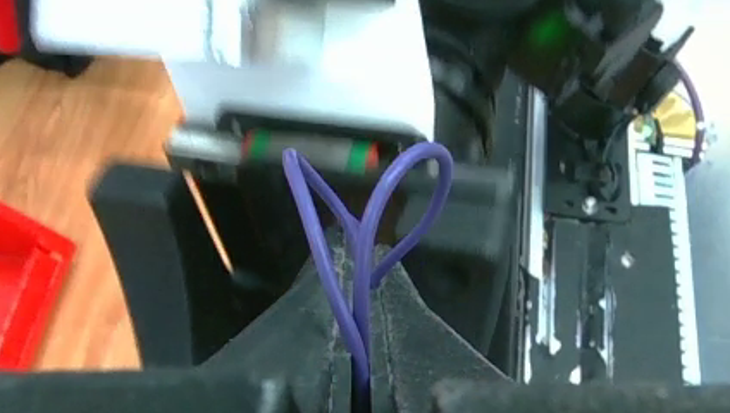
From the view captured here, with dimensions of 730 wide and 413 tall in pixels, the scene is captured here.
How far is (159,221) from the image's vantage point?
160mm

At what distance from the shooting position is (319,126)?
0.523ft

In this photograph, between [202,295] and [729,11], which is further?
[729,11]

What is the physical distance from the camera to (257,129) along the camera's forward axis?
0.17 m

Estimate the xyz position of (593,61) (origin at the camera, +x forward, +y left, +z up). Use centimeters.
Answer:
(26.2, -8.1, 5.2)

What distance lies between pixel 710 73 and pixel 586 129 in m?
0.16

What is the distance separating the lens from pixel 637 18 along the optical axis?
0.27 meters

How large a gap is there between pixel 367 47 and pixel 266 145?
3.6 centimetres

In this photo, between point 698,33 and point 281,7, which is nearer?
point 281,7

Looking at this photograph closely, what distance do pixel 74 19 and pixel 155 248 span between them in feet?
0.20

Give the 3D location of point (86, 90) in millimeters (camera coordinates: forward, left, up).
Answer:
(629, 238, 100)

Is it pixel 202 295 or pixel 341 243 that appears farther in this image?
pixel 202 295

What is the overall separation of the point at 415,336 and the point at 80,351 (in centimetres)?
49.5

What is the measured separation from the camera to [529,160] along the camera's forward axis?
61.8 centimetres

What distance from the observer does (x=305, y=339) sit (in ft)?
0.30

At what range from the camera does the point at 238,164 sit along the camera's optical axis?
16.3cm

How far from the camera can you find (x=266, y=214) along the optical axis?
17.2cm
